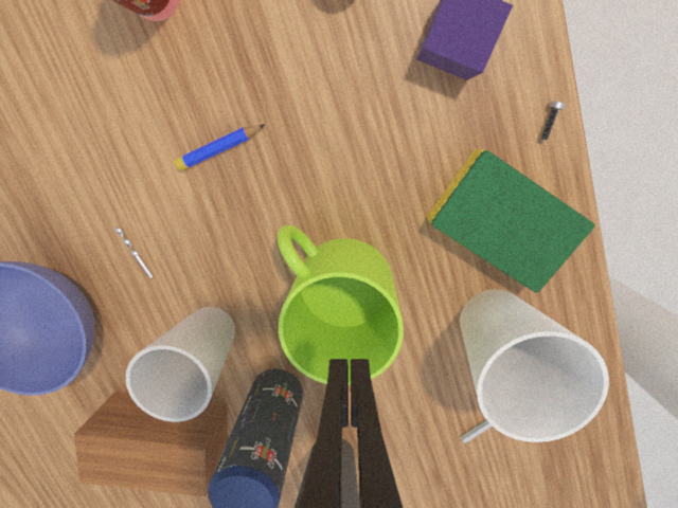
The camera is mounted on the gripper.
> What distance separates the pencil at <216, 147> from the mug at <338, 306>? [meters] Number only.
0.178
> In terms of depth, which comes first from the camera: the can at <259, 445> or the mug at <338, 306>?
can
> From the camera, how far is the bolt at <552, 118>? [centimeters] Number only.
32.7
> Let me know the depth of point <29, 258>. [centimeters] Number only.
39.5
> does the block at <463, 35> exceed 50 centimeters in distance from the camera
no
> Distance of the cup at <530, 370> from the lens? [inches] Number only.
13.7
